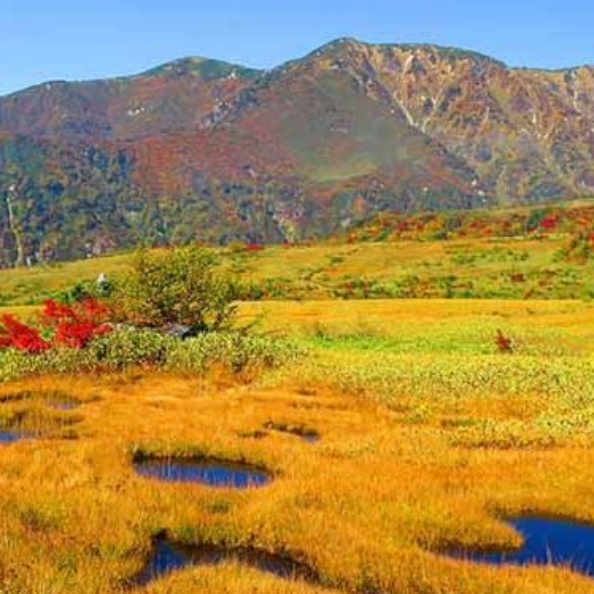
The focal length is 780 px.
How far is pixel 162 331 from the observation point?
42198mm

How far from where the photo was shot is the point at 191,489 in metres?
16.5

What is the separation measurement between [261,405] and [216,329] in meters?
18.9

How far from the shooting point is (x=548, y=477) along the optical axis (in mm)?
18755

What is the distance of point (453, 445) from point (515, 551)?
730cm

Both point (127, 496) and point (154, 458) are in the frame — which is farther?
point (154, 458)

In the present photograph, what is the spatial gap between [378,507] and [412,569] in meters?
2.99

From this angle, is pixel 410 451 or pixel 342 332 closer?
pixel 410 451

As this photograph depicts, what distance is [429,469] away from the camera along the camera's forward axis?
19045mm

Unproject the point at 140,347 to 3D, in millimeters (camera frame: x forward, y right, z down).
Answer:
(35704, -7215, 2315)

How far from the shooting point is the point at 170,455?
20.7 meters

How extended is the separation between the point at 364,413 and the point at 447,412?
9.13ft

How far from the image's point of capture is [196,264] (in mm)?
46105

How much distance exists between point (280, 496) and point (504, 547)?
4396 millimetres

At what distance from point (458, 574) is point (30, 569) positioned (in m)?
6.54

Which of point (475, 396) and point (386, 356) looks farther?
point (386, 356)

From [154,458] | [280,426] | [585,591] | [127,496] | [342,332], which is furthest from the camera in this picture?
[342,332]

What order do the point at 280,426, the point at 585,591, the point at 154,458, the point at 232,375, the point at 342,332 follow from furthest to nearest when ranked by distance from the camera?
1. the point at 342,332
2. the point at 232,375
3. the point at 280,426
4. the point at 154,458
5. the point at 585,591

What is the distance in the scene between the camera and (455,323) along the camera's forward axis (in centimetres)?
5503

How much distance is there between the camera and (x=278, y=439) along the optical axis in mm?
22740

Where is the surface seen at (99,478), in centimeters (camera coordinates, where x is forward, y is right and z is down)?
(1676, -425, 390)

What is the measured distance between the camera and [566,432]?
23.1 m

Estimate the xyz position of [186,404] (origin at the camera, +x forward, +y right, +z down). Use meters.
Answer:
(27.27, -3.86, 3.73)
